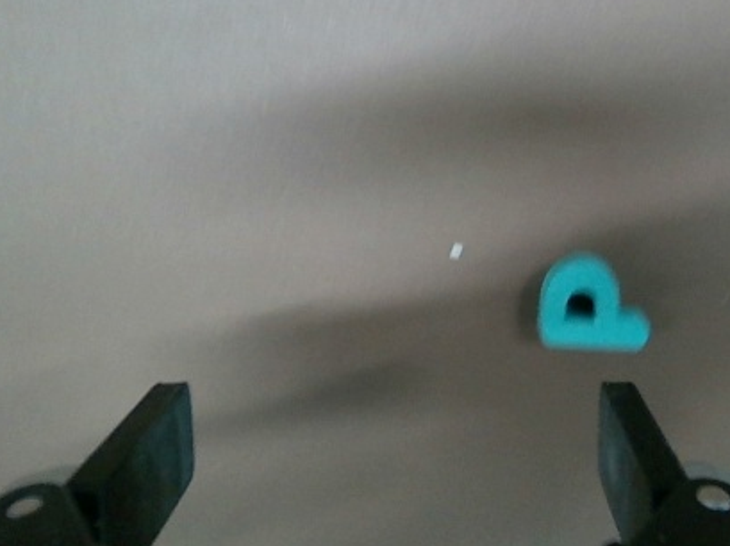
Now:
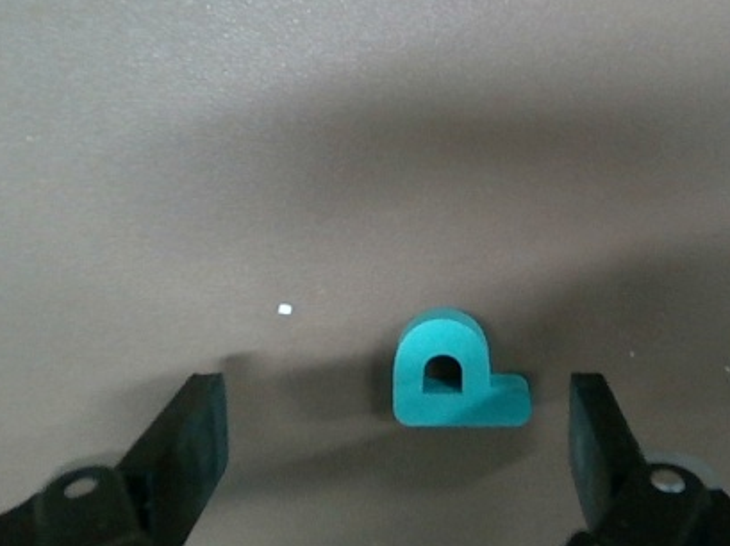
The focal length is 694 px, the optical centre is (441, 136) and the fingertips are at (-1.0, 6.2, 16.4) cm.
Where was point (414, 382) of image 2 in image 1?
[557, 312]
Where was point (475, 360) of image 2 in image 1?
[607, 295]
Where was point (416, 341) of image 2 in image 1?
[560, 278]
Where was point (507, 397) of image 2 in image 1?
[630, 327]
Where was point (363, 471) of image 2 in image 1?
[508, 383]
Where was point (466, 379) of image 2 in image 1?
[599, 310]
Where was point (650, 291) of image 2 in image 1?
out of view
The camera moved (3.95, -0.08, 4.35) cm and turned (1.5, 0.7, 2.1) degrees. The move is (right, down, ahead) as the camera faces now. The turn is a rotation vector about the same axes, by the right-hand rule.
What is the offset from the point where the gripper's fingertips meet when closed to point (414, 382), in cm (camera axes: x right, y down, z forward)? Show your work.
In image 1: (557, 312)
Lens distortion: small
With the camera's turn undone = (557, 312) rotated by (-1.5, -0.7, -2.1) degrees = (556, 327)
Shift in x = 556 - 414 = 142 px
Pixels from centre = 556 - 441 = 115 px
Depth = (focal length × move right - pixels from centre × move ahead) / shift = (694 × 3.95 - 115 × 4.35) / 142 = (2741.3 - 500.25) / 142 = 2241.05 / 142 = 15.8 cm
Right of the camera = (x - centre x) × depth / focal length = (414 - 441) × 15.8 / 694 = -0.6 cm
Down from the camera = (y - centre y) × depth / focal length = (382 - 136) × 15.8 / 694 = 5.6 cm
From the fingertips = (right, down, depth) - fingertips = (-0.6, 5.6, 15.8) - (-1.0, 6.2, 16.4) = (0.4, -0.6, -0.6) cm
Is that point where the fingertips would close? yes
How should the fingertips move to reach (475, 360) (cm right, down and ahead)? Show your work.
In image 1: (607, 295)
Lens distortion: small
With the camera's turn undone = (607, 295) rotated by (-1.5, -0.7, -2.1) degrees = (605, 308)
Shift in x = 605 - 475 = 130 px
Pixels from centre = 605 - 441 = 164 px
Depth = (focal length × move right - pixels from centre × move ahead) / shift = (694 × 3.95 - 164 × 4.35) / 130 = (2741.3 - 713.4) / 130 = 2027.9 / 130 = 15.6 cm
Right of the camera = (x - centre x) × depth / focal length = (475 - 441) × 15.6 / 694 = 0.8 cm
Down from the camera = (y - centre y) × depth / focal length = (360 - 136) × 15.6 / 694 = 5.0 cm
From the fingertips = (right, down, depth) - fingertips = (0.8, 5.0, 15.6) - (-1.0, 6.2, 16.4) = (1.8, -1.2, -0.8) cm
Is that point where the fingertips would close? maybe
